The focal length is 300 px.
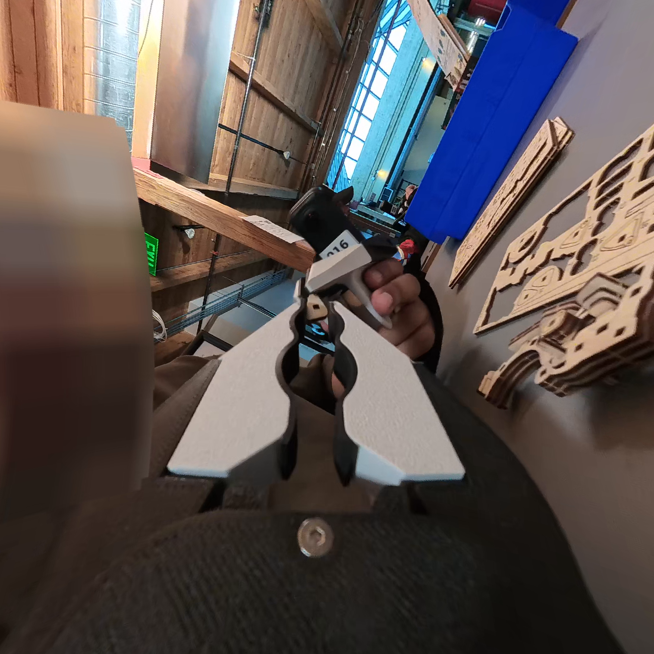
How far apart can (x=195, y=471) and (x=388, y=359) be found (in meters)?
0.061

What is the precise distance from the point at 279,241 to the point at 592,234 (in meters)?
2.036

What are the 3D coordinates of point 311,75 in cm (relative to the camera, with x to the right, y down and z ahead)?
(-27.3, -400.9, 485.3)

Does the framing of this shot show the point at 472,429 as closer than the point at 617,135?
Yes

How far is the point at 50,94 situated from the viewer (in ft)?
6.683

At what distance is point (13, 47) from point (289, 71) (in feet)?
11.433

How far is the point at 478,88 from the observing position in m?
0.432

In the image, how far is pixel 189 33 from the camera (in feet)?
6.641

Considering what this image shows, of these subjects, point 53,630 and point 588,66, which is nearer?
point 53,630

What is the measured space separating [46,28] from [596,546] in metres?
3.252

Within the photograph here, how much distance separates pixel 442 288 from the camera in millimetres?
483

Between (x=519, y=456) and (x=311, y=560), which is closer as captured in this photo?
(x=311, y=560)

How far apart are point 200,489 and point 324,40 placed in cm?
651.9

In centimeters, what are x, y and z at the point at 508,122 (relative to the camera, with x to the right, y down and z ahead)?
(25.5, -28.9, 44.0)

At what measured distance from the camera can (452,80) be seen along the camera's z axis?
1.154 metres

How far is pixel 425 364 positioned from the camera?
0.866 feet

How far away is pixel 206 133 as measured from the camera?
7.408 ft

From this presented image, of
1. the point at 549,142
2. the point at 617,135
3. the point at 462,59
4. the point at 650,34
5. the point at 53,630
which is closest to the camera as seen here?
the point at 53,630

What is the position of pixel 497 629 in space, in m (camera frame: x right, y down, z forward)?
(0.023, 0.041, 0.041)

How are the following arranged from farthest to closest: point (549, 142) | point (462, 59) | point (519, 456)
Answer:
point (462, 59), point (549, 142), point (519, 456)

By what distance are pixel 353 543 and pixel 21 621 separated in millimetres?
270

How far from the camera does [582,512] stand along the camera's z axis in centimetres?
9.7

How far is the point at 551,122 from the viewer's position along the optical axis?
302mm
